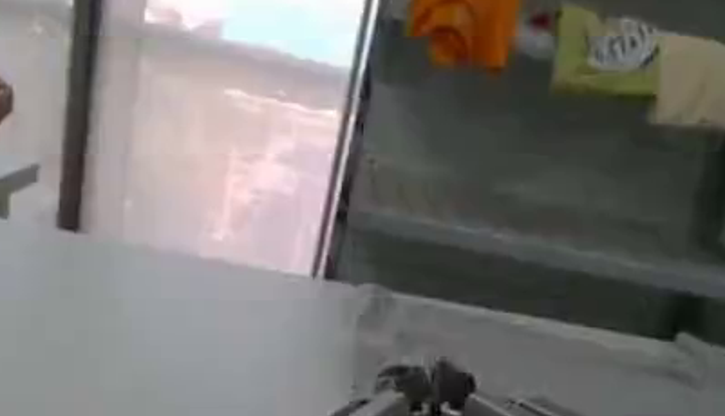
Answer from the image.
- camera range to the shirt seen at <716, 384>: 0.50 metres.
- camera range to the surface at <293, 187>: 1.65 metres.
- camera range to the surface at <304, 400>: 0.34 metres.
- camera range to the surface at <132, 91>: 1.60 metres.
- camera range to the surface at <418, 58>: 1.36 metres.
